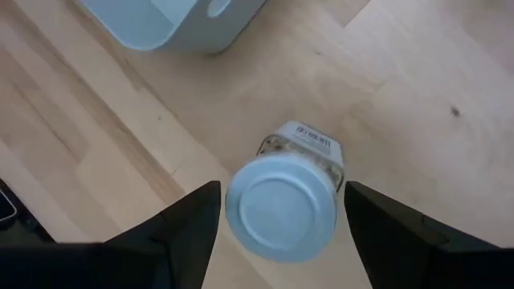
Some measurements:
**Question:** Which ways, and how much each, should the gripper shift so its fingertips land on the white-lidded spice jar, in inches?
**Answer:** Left 0.1 in; down 0.1 in; back 0.5 in

